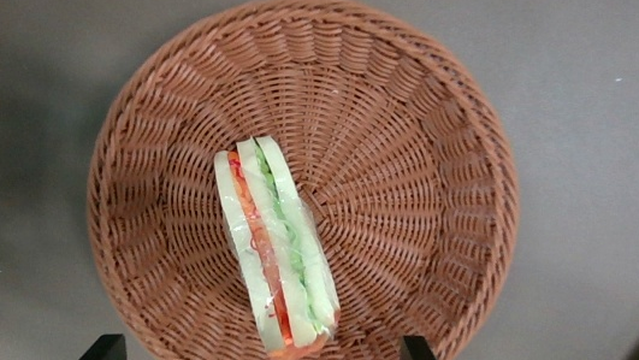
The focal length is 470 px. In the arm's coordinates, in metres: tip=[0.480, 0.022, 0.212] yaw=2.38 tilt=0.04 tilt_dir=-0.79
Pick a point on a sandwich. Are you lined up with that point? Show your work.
Sandwich: pixel (283, 265)
Where the gripper would land: (288, 246)
Error right in the image ≈ -0.003 m
Error up in the image ≈ -0.010 m
Image right, in the arm's axes = (cos(yaw), sin(yaw)) = (cos(2.38), sin(2.38)) = (-0.724, 0.690)
Image up, in the arm's axes = (-sin(yaw), cos(yaw)) = (-0.690, -0.724)
Move = error right × image right + error up × image up = -0.003 × (-0.724, 0.690) + (-0.010) × (-0.690, -0.724) = (0.009, 0.005) m
Target = tip + move = (0.480, 0.022) + (0.009, 0.005) = (0.489, 0.027) m
Length of the move = √(0.009² + 0.005²) = 0.010 m
Lined up (within 0.02 m)? 0.010 < 0.02, so yes
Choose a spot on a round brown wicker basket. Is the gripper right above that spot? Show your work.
Round brown wicker basket: pixel (388, 133)
Where the gripper would land: (288, 246)
Error right in the image ≈ 0.070 m
Error up in the image ≈ 0.064 m
Image right, in the arm's axes = (cos(yaw), sin(yaw)) = (cos(2.38), sin(2.38)) = (-0.724, 0.690)
Image up, in the arm's axes = (-sin(yaw), cos(yaw)) = (-0.690, -0.724)
Move = error right × image right + error up × image up = 0.070 × (-0.724, 0.690) + 0.064 × (-0.690, -0.724) = (-0.095, 0.002) m
Target = tip + move = (0.480, 0.022) + (-0.095, 0.002) = (0.385, 0.024) m
Length of the move = √((-0.095)² + 0.002²) = 0.095 m
Lined up (within 0.02 m)? 0.095 ≥ 0.02, so no
